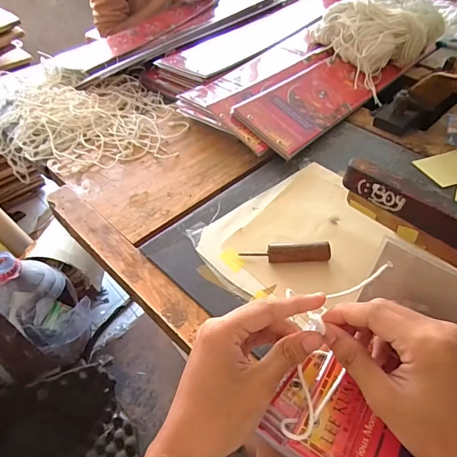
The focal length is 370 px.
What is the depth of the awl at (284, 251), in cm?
39.6
